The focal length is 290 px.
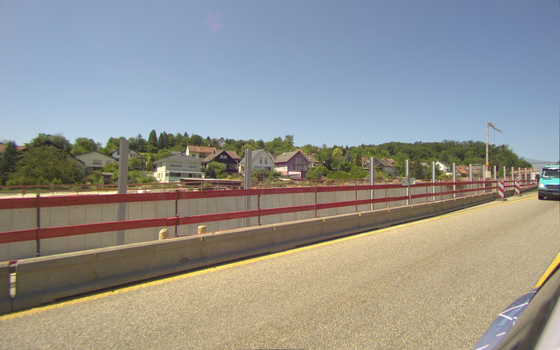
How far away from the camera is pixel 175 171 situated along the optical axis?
241 feet

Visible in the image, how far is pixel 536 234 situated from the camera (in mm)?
7289

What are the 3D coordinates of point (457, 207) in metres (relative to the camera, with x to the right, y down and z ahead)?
(7.88, 1.50, 12.56)

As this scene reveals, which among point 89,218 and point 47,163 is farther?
point 47,163

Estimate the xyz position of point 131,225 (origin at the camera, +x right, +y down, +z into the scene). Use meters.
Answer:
(-14.65, 5.19, 29.25)

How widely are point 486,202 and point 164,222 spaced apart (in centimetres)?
2856

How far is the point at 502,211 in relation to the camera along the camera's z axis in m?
12.2

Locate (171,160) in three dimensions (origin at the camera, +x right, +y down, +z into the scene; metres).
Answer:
(-27.86, -2.94, 76.92)

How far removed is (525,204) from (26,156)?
64048 millimetres

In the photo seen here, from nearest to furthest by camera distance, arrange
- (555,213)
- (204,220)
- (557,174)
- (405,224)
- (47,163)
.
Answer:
(405,224) < (555,213) < (557,174) < (204,220) < (47,163)

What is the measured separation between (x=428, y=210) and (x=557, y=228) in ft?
11.0

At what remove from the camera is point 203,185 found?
114 ft

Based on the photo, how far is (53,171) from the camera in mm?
48394

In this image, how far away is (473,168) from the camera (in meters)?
32.1

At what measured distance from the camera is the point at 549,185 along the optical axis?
1854 cm

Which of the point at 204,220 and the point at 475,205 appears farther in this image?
the point at 204,220

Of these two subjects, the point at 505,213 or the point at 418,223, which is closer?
the point at 418,223

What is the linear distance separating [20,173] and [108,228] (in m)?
32.5

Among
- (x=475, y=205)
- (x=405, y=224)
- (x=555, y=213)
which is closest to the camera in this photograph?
(x=405, y=224)

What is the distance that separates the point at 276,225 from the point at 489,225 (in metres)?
33.0

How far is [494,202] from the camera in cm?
1578

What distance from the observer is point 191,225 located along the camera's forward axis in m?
33.3

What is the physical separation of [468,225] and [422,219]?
1393 millimetres
